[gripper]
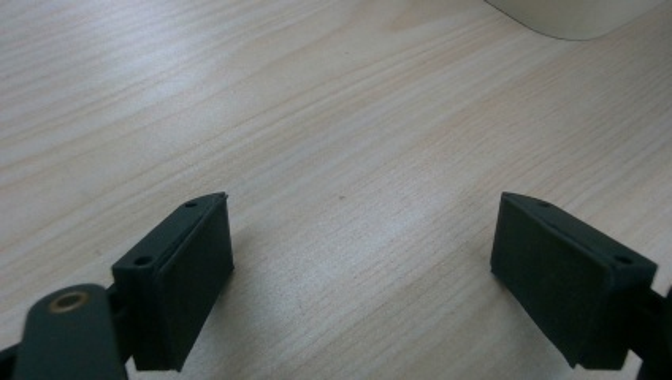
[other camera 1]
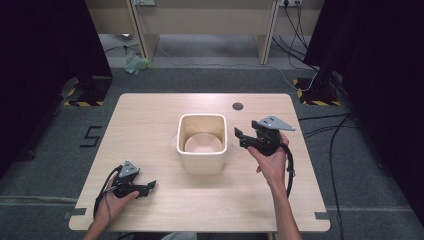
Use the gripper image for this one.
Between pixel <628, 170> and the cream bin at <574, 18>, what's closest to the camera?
pixel <628, 170>
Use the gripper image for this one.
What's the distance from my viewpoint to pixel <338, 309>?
about 12.3 centimetres
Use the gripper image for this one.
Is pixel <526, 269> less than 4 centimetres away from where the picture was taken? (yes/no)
no
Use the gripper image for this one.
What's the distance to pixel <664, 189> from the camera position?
about 15.0 centimetres
